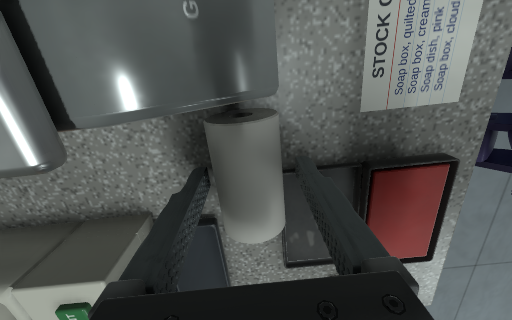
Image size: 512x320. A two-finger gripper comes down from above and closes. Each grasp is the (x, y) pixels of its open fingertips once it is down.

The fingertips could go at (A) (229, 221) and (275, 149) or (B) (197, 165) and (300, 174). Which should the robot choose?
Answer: B

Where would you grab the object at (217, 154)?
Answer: [[204, 174], [294, 165]]

